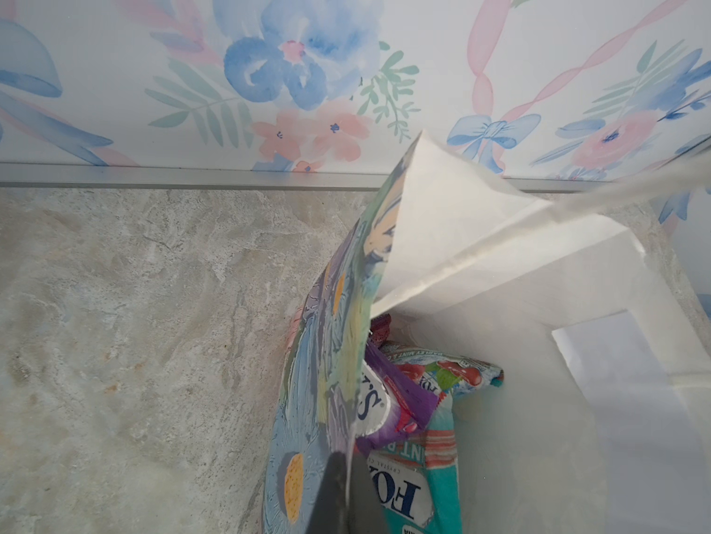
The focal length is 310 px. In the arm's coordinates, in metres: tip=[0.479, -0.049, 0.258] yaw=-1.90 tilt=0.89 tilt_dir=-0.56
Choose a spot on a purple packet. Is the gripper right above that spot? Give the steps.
Purple packet: at (396, 405)
Where the gripper would land: (278, 441)
Error right in the image ~ 0.057 m
Error up in the image ~ 0.023 m
Image right, in the arm's axes = (cos(yaw), sin(yaw)) = (cos(-1.90), sin(-1.90)) = (-0.323, -0.946)
Image up, in the arm's axes = (-sin(yaw), cos(yaw)) = (0.946, -0.323)
Move = error right * image right + error up * image up = 0.057 * (-0.323, -0.946) + 0.023 * (0.946, -0.323) = (0.003, -0.061) m
Target = tip + move = (0.479, -0.049) + (0.003, -0.061) = (0.482, -0.110) m
Length of the move = sqrt(0.003**2 + (-0.061)**2) = 0.061 m
Lined up (within 0.02 m)? 0.061 >= 0.02, so no
